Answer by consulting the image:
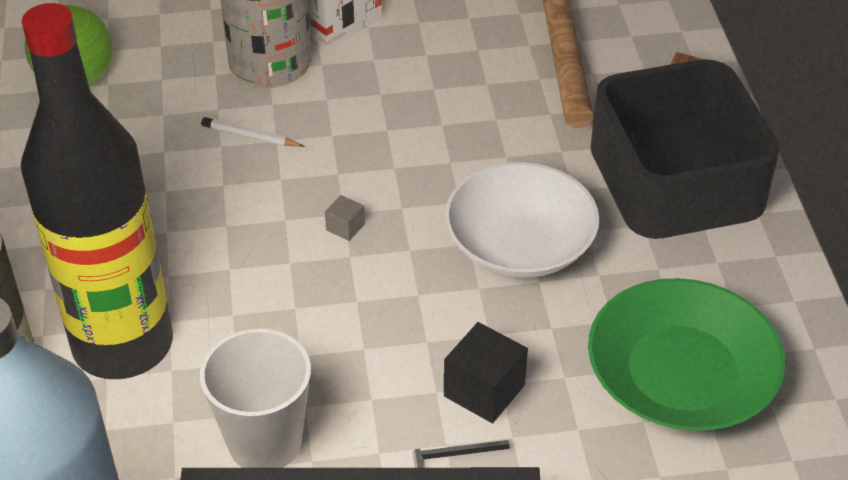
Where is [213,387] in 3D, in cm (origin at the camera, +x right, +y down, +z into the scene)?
(-14.2, 10.0, 99.9)

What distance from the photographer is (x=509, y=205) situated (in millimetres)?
1190

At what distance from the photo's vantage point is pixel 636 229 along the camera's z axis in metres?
1.175

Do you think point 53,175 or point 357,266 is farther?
point 357,266

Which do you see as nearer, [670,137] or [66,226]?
[66,226]

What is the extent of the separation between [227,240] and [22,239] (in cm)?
16.3

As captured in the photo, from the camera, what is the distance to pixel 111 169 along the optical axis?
947mm

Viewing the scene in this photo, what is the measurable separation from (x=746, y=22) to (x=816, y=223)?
1.464ft

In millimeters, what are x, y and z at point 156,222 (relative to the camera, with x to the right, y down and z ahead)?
(-215, -14, 1188)

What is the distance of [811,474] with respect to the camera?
1021 millimetres

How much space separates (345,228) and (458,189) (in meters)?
0.094

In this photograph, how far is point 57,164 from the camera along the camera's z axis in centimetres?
93.5

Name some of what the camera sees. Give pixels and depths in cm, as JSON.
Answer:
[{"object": "bin", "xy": [682, 139], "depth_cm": 125.0}, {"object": "bowl", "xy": [521, 219], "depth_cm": 118.4}]

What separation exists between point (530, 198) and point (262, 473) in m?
0.343

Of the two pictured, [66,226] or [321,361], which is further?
[321,361]

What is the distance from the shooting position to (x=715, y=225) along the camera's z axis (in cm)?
118.0

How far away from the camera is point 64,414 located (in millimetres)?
746

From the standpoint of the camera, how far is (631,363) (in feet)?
3.553
